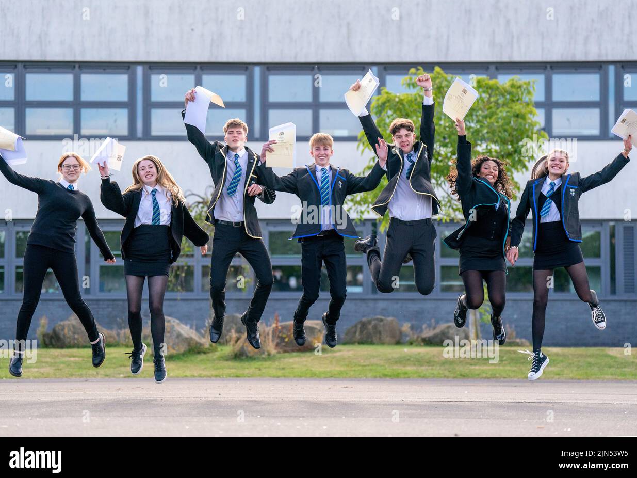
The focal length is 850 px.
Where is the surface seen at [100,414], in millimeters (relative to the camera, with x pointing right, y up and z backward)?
(-2885, -2328, -11218)

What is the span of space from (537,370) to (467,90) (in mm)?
3515

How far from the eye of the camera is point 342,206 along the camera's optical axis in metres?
10.1

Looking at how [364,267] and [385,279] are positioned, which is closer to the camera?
[385,279]

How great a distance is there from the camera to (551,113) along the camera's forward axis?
2374 centimetres

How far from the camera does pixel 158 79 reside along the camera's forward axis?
23740 millimetres

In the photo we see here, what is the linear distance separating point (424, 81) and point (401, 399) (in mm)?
6001

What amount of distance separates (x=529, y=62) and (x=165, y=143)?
10419 mm

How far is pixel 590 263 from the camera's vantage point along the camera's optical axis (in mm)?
23950

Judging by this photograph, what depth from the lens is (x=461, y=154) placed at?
9844mm

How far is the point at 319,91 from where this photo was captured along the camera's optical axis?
78.3 ft

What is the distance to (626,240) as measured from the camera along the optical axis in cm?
2384

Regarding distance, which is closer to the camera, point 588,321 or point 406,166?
point 406,166

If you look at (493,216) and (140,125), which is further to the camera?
(140,125)

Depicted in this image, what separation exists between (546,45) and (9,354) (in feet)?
54.3

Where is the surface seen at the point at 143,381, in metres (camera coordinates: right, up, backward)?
(-3.50, -2.84, -16.90)

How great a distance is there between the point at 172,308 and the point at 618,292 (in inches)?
491

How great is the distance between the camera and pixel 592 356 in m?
20.5

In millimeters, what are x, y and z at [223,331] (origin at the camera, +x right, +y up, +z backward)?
(-2413, -2354, -21514)

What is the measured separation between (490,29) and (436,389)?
12253 millimetres

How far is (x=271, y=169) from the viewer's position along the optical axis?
10.0 meters
